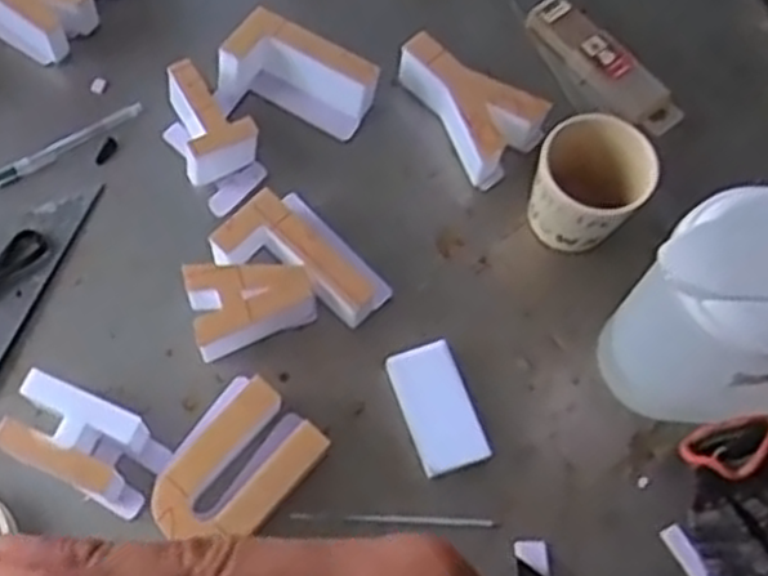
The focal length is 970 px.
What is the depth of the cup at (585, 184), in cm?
68.0
